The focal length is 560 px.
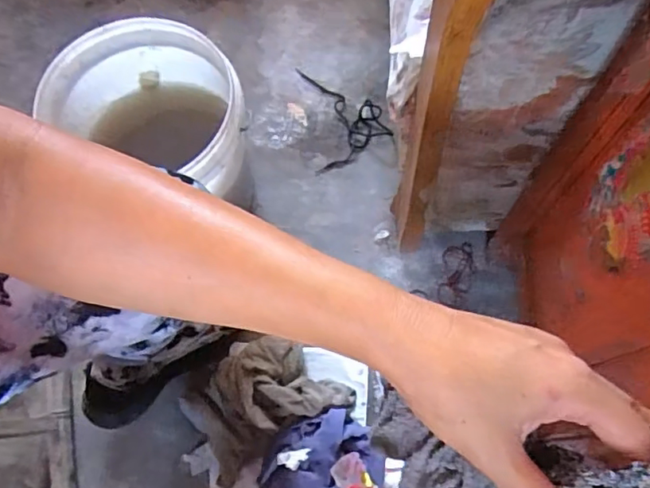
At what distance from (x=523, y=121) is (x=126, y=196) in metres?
0.400

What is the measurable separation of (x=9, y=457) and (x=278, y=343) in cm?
40.6

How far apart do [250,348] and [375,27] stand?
0.620 metres

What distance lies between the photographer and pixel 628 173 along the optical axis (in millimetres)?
413

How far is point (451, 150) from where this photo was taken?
601 mm

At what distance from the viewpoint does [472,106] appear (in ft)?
1.727

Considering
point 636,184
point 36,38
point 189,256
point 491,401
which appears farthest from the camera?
point 36,38

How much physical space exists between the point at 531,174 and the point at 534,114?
13.5 cm

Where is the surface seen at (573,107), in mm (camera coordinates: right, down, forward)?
(233, -128, 534)

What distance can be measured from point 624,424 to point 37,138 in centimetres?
33.0

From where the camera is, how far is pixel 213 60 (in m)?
0.771

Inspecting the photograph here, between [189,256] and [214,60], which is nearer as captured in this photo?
[189,256]

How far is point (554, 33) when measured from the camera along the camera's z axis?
17.65 inches

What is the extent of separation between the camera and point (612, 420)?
0.861 ft

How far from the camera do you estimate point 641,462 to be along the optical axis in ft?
0.847

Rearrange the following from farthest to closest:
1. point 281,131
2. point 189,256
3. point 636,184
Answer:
point 281,131
point 636,184
point 189,256

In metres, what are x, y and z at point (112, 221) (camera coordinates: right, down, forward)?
(-0.110, -0.011, 0.294)

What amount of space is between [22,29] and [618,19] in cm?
106.5

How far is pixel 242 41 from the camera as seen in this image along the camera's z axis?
1031 mm

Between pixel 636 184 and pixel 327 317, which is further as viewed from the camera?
pixel 636 184

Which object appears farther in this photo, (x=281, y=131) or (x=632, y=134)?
(x=281, y=131)

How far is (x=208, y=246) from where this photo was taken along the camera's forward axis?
0.292 meters

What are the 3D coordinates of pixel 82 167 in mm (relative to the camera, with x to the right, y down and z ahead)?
(-128, -40, 299)
